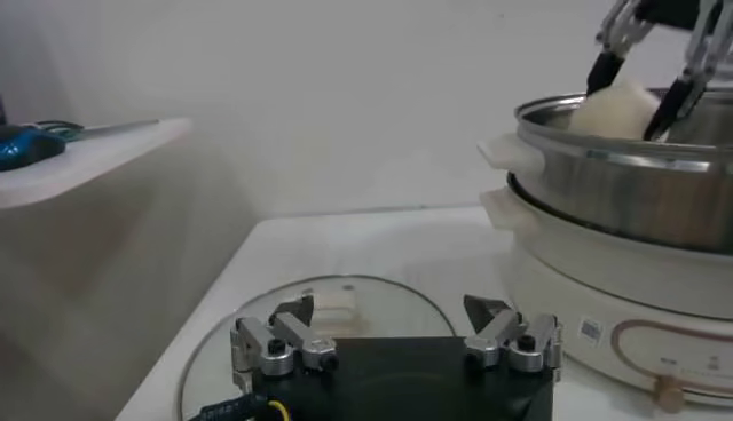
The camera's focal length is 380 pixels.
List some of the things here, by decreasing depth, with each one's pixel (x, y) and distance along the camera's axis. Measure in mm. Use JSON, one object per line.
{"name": "white shelf", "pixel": [87, 159], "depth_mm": 384}
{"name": "glass lid", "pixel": [344, 306], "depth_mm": 363}
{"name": "blue computer mouse", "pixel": [21, 147], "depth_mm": 360}
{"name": "white electric cooker", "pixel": [656, 319], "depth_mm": 285}
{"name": "stainless steel steamer pot", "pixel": [678, 191], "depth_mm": 245}

